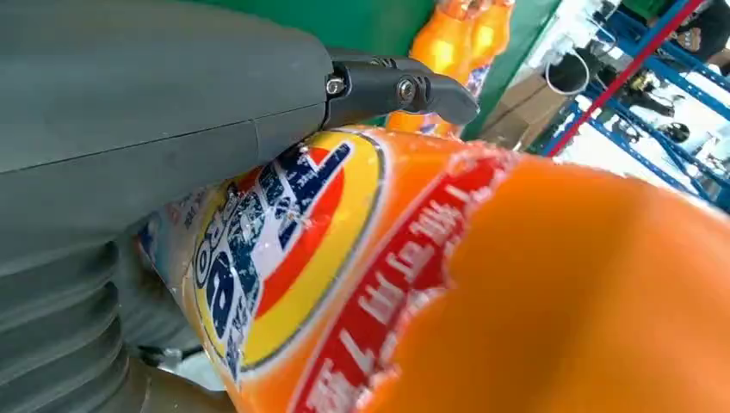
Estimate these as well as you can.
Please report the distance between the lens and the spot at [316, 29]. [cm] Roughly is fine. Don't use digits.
Thirty-five centimetres.
